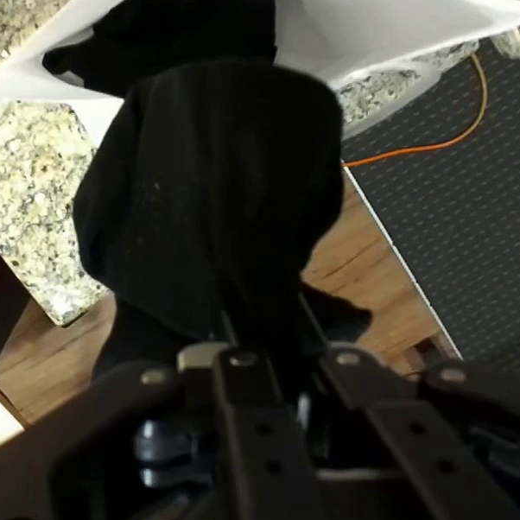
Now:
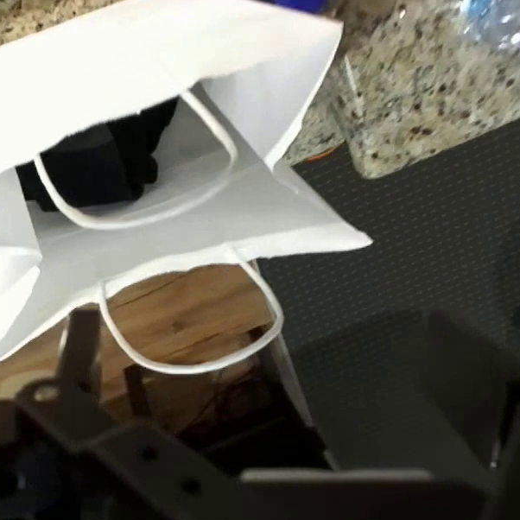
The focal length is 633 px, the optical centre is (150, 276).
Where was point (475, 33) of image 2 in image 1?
out of view
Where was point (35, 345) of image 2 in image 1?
hidden
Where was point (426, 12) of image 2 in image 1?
out of view
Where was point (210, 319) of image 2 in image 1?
[367, 336]
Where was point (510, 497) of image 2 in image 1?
on the gripper
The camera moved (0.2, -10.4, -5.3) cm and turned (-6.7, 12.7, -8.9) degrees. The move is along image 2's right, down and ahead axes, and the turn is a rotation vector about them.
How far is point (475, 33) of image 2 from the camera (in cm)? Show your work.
Match in image 1: out of view, so can't triangulate
Depth ≈ 52.5 cm
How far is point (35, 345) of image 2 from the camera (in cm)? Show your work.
Match in image 1: hidden, so can't triangulate
Depth ≈ 170.9 cm
